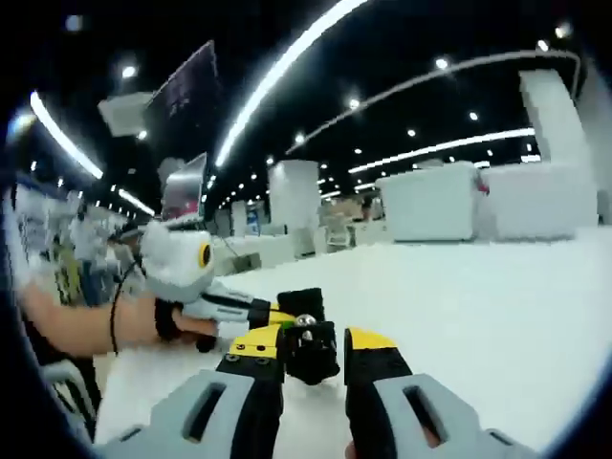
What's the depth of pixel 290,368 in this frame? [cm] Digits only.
11.0
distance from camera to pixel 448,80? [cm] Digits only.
204.1
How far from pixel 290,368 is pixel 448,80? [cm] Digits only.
380.3
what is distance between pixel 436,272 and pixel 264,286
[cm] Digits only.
36.3
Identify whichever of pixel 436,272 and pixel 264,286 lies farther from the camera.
pixel 264,286
